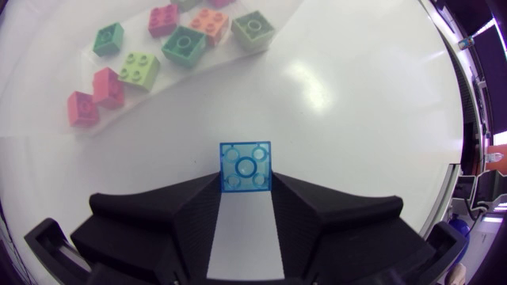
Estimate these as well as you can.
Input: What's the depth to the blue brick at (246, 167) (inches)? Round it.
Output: 4 inches.
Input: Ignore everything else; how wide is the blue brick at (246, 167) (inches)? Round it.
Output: Close to 1 inch.
